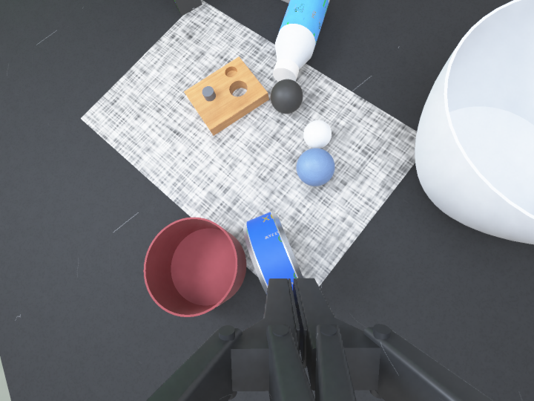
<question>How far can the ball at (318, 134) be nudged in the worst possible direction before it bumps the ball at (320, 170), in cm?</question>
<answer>0.6 cm</answer>
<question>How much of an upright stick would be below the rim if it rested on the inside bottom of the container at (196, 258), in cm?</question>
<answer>5.1 cm</answer>
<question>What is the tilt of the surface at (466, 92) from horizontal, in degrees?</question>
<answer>70 deg</answer>
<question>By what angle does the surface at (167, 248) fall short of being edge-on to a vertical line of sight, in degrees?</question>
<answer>2 deg</answer>
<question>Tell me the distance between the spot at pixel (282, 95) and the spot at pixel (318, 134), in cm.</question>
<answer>6.2 cm</answer>
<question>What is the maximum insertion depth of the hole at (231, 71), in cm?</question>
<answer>0.8 cm</answer>
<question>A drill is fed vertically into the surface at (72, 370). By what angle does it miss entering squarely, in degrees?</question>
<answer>0 deg</answer>
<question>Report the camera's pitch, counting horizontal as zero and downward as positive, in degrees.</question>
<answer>75 deg</answer>
